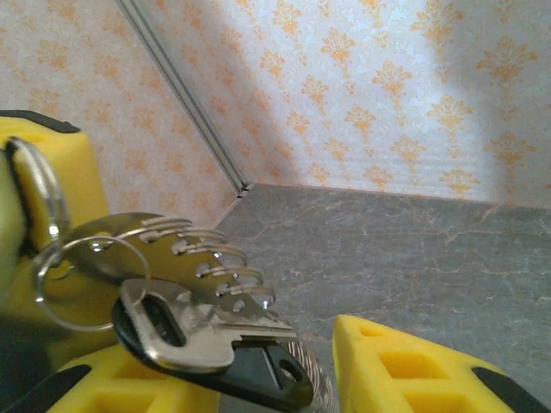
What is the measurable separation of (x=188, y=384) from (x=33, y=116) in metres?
0.096

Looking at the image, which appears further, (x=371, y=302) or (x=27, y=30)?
(x=27, y=30)

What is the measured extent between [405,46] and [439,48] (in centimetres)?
4.3

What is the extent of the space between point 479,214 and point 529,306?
0.165m

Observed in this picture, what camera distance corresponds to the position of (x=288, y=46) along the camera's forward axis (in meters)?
0.562

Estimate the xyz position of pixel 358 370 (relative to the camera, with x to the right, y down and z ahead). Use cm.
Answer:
(1.6, 3.3, 6.7)

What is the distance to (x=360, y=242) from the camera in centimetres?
57.9

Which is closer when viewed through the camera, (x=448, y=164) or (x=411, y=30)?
(x=411, y=30)

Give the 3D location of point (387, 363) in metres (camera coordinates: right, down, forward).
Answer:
(0.023, 0.034, 0.071)

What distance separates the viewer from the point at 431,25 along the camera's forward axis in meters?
0.414

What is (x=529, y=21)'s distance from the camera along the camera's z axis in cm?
35.8

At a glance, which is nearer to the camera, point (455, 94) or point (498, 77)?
point (498, 77)

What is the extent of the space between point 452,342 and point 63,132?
442 millimetres

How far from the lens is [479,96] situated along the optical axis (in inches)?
17.19

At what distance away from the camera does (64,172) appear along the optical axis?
7.2 cm

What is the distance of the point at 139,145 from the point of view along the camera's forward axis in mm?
758

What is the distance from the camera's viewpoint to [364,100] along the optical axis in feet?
1.786
